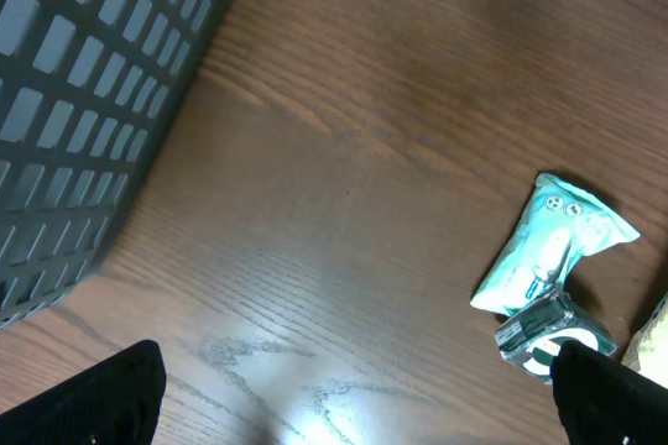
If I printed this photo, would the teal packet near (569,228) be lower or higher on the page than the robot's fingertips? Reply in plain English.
In the photo, the teal packet near (569,228) appears higher than the robot's fingertips.

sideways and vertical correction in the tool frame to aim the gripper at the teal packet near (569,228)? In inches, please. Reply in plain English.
Go 6.6 inches right and 2.7 inches down.

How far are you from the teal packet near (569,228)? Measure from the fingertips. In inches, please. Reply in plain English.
Looks like 10.8 inches.

